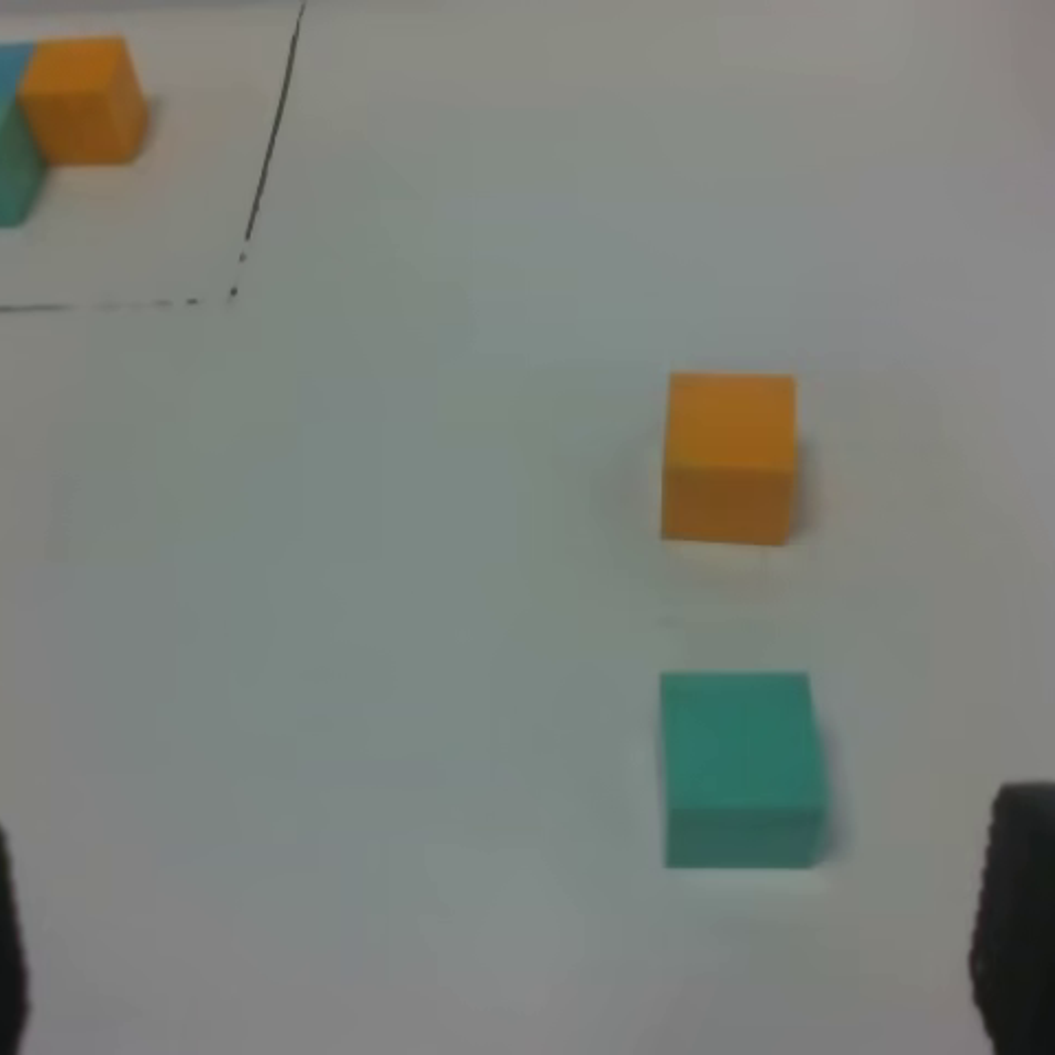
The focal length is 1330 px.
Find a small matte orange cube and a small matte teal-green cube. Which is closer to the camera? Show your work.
Small matte orange cube: at (728, 456), depth ≈ 41.4 cm
Small matte teal-green cube: at (739, 765), depth ≈ 35.0 cm
Comparison: 35.0 < 41.4
Answer: small matte teal-green cube
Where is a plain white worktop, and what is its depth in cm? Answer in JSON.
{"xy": [396, 572], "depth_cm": 43.9}
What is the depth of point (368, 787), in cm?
39.0
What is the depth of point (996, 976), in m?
0.117
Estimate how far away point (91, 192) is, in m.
0.583
